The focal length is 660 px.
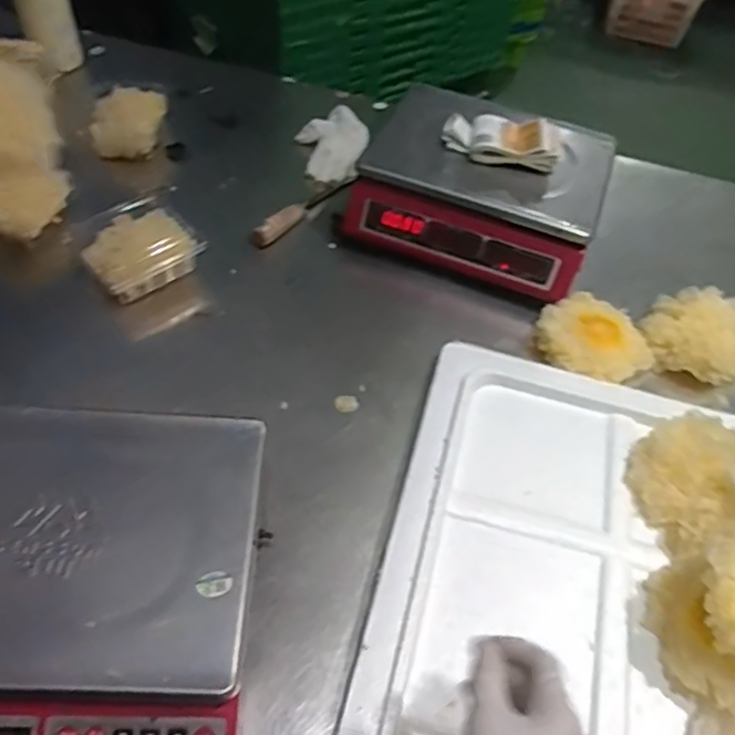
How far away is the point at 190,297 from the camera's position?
795 millimetres

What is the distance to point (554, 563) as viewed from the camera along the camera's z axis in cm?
59.1

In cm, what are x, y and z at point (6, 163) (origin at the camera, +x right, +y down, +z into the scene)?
(-31.4, -17.7, 57.0)

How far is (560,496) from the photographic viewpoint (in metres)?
0.632

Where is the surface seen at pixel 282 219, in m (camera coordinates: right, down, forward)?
(-0.111, -0.194, 0.862)

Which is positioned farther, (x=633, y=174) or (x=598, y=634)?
(x=633, y=174)

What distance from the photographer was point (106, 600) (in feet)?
1.521

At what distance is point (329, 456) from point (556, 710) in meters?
0.359

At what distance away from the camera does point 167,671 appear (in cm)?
43.9

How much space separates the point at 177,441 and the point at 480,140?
0.518 m

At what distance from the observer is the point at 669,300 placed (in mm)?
792

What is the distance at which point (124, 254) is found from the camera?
0.743 metres

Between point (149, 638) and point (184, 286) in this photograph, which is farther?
point (184, 286)

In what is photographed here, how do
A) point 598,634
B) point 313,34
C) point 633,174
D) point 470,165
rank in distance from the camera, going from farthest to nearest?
point 313,34 → point 633,174 → point 470,165 → point 598,634

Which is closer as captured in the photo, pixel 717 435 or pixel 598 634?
pixel 598 634

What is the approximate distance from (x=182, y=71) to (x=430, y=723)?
1.049 meters

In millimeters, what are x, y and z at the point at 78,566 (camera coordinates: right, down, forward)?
(-211, 145, 479)

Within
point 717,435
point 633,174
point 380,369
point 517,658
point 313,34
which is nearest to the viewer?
point 517,658

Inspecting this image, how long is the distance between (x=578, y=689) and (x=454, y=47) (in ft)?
3.962

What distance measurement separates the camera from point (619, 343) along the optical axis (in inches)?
28.93

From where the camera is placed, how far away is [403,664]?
523mm

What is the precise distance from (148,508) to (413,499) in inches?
9.38

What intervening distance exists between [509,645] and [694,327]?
501 millimetres
